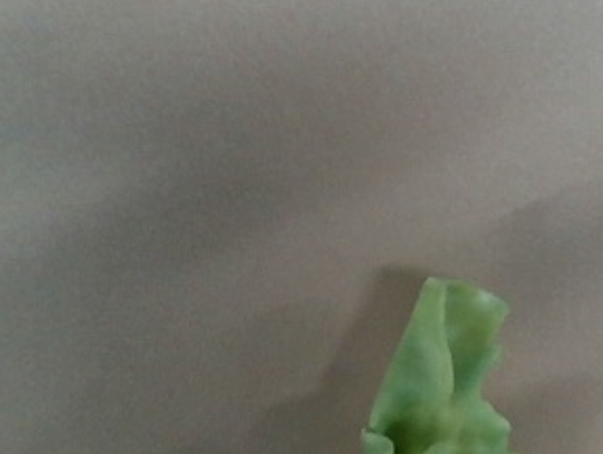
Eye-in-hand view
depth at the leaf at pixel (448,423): 156 mm
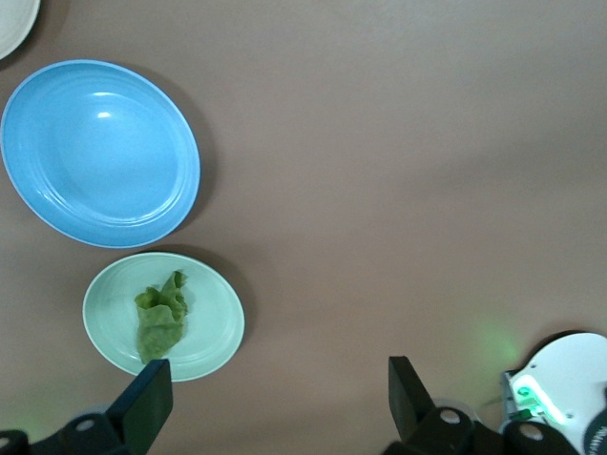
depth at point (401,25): 377 mm
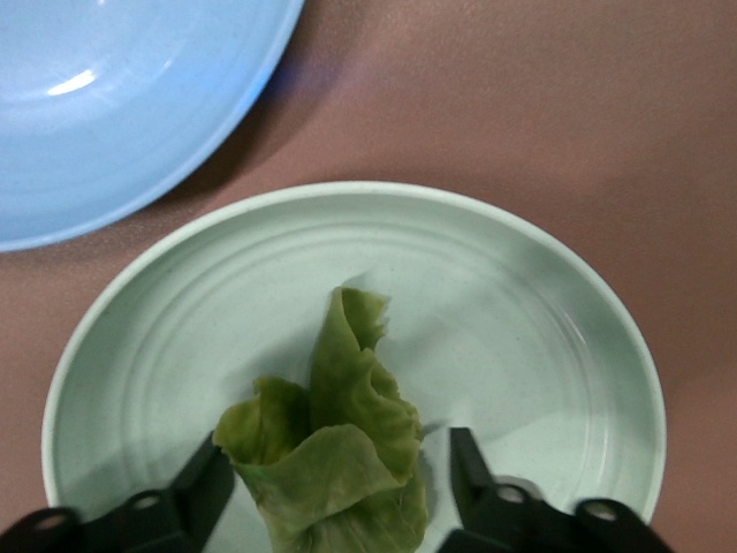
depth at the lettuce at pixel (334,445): 126 mm
